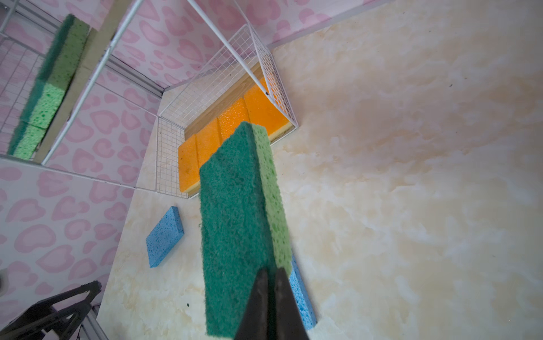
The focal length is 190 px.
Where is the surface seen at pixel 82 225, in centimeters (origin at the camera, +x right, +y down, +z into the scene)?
(-59.1, 15.8, 59.5)

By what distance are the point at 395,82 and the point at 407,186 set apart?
137mm

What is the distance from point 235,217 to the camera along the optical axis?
0.12 m

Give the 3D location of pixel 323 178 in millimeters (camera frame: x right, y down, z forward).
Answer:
(80, 10, 286)

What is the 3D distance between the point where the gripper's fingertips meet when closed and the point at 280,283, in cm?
1.6

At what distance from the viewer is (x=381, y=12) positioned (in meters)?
0.30

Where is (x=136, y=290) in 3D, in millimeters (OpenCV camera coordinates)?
(-338, 283, 481)

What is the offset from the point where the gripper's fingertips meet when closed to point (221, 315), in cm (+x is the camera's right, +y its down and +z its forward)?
(-2.6, 2.6, 1.3)

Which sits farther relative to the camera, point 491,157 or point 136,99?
point 136,99

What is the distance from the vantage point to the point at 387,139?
0.823 feet

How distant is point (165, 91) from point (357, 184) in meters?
0.72

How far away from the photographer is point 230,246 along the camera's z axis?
114 mm

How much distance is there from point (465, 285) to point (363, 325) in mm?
108

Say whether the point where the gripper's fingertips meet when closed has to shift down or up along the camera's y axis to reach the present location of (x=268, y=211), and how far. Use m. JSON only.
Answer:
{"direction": "up", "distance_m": 0.030}

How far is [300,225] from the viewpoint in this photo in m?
0.29

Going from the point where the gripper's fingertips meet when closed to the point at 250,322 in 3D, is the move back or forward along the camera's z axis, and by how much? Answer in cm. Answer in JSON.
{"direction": "back", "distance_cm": 3.2}

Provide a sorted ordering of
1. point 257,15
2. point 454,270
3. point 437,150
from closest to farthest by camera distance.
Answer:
point 454,270 < point 437,150 < point 257,15

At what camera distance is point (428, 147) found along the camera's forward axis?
0.737ft

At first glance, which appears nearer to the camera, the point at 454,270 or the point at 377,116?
the point at 454,270

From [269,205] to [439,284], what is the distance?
0.696 ft

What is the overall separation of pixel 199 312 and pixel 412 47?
0.53 metres

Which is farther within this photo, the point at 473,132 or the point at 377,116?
the point at 377,116

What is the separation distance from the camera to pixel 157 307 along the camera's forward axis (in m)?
0.42

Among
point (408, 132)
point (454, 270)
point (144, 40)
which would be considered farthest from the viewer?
point (144, 40)

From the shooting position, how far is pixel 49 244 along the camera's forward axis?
1.775ft

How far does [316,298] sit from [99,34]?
0.35 metres

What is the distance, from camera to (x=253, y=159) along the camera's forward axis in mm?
115
